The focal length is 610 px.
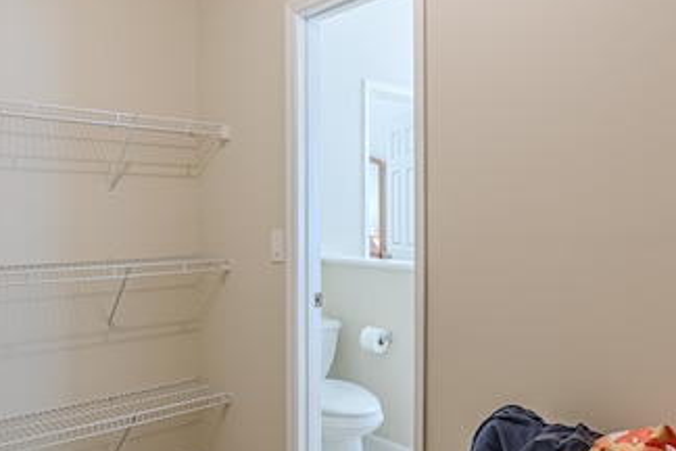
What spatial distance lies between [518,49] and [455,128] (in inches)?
11.0

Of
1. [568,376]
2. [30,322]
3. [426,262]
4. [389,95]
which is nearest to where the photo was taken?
[568,376]

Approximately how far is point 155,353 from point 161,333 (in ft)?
0.32

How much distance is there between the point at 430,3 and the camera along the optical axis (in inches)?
70.2

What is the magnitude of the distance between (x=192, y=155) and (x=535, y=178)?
1.81 m

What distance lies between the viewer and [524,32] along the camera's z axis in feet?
5.11

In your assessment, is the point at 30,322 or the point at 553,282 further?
the point at 30,322

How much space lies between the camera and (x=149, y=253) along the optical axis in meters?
2.79

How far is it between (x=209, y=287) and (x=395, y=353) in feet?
3.30

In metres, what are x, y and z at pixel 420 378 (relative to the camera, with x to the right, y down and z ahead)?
(0.25, 0.47, 1.85)

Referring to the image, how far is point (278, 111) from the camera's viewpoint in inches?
94.7

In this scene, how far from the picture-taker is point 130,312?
8.98ft

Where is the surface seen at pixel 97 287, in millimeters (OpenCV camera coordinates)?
(-1031, 264, 2641)

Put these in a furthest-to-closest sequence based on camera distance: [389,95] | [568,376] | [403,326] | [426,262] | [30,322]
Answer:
1. [389,95]
2. [403,326]
3. [30,322]
4. [426,262]
5. [568,376]

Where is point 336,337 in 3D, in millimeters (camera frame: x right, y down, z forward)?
(-1, 609, 3314)

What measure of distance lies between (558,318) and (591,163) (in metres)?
0.39

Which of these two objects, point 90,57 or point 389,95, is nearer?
point 90,57

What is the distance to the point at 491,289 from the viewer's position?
166cm

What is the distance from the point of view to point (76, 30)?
2573mm

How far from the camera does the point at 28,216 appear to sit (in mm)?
2455

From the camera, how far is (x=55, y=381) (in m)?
2.55

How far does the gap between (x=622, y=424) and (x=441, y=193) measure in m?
0.77

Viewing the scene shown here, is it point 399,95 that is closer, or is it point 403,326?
point 403,326
